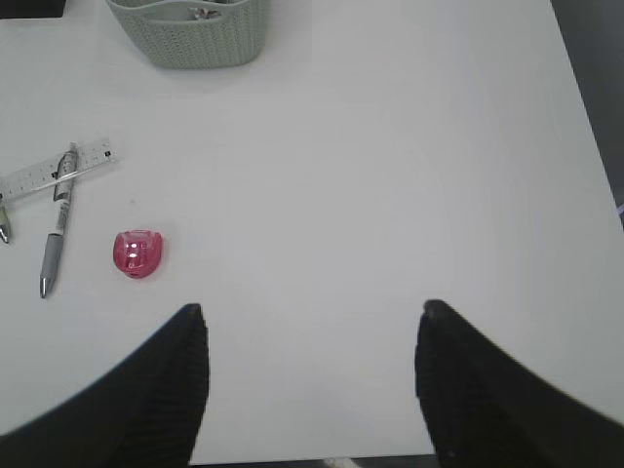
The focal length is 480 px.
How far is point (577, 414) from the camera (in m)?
0.07
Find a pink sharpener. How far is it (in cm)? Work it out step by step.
Location: (137, 249)
Endpoints: (137, 230), (137, 278)
Span in the image = 278 - 230 = 48 px
Actual span ≈ 4.1 cm
Distance from the camera = focal length · actual span / span in the image = 480 · 4.1 / 48 = 41.0 cm
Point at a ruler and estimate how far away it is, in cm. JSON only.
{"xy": [31, 179], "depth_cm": 44.7}
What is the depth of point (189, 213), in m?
0.44
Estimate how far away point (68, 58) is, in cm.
51.2
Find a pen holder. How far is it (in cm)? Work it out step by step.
Location: (178, 33)
Endpoints: (128, 34), (264, 34)
Span in the image = 264 - 128 = 136 px
Actual span ≈ 12.8 cm
Distance from the camera = focal length · actual span / span in the image = 480 · 12.8 / 136 = 45.2 cm
